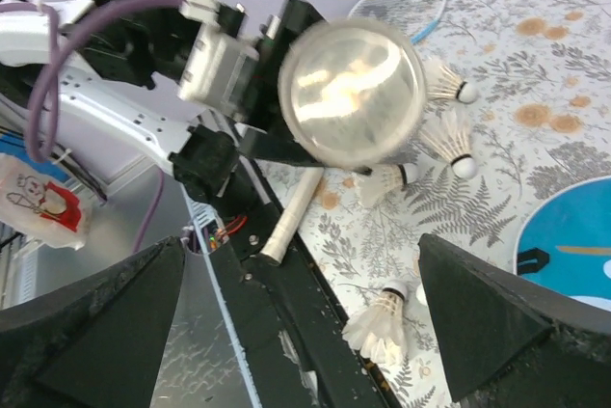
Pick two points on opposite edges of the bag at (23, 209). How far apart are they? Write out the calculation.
Real span ~ 10.4 cm
Endpoints: (15, 229), (40, 173)
Span in the image = sqrt((40 - 15)**2 + (229 - 173)**2) = 61 px
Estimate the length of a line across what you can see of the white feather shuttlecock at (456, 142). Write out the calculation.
Real span ~ 5.3 cm
Endpoints: (442, 158), (471, 128)
Span in the image = sqrt((471 - 442)**2 + (158 - 128)**2) = 42 px
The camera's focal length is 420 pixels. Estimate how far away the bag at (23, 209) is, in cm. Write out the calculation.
Distance = focal length * real span / span in the image = 420 * 10.4 / 61 = 71.6 cm
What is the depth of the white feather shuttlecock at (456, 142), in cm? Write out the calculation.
Distance = focal length * real span / span in the image = 420 * 5.3 / 42 = 53.0 cm
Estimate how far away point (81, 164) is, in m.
0.826
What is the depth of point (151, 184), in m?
0.800
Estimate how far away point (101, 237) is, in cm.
77.0
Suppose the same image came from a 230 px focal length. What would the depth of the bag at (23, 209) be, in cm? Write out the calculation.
Distance = focal length * real span / span in the image = 230 * 10.4 / 61 = 39.2 cm
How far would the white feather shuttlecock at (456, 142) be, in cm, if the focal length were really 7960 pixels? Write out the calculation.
Distance = focal length * real span / span in the image = 7960 * 5.3 / 42 = 1004.5 cm
